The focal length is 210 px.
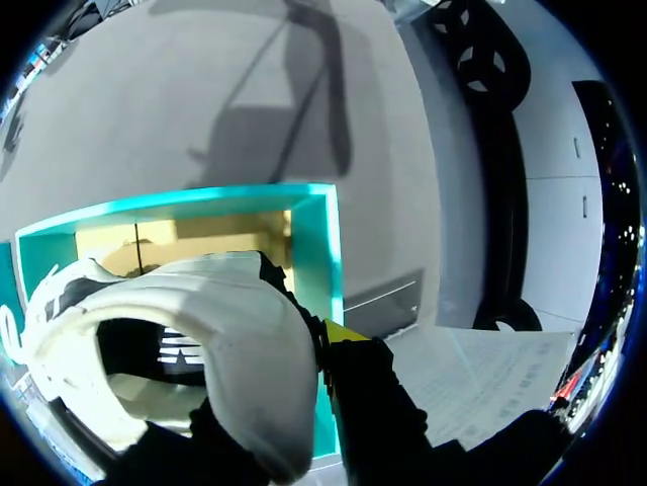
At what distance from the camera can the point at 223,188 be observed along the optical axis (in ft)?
0.392

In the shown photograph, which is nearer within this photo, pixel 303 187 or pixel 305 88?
pixel 303 187

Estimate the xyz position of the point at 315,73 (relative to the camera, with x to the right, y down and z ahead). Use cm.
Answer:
(-0.1, -26.8, 26.3)

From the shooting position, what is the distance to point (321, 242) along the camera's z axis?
0.157m

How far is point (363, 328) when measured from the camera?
0.316m

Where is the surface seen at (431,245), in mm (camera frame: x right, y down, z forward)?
(207, 6, 348)

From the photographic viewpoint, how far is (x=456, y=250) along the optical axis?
0.375m

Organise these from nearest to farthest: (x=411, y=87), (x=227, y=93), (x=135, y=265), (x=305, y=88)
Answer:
(x=135, y=265) → (x=227, y=93) → (x=305, y=88) → (x=411, y=87)

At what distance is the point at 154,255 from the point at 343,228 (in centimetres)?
26.0

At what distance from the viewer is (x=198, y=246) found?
9.35 inches

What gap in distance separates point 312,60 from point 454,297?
535mm

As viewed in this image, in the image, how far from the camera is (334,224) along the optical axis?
0.144m

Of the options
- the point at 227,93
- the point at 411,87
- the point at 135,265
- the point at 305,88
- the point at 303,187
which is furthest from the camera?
the point at 411,87

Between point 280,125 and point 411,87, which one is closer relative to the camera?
point 280,125

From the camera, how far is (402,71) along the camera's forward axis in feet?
1.021

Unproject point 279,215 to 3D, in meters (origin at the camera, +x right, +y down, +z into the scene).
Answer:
(-0.046, -0.034, 0.265)

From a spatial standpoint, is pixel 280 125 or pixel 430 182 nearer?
pixel 280 125

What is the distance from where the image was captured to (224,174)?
0.795 feet

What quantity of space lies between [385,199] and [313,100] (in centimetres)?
18.6

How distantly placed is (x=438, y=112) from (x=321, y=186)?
0.411 m

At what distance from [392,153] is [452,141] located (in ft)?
0.636

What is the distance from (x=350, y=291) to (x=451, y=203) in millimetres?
272

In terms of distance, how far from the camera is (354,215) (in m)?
0.297
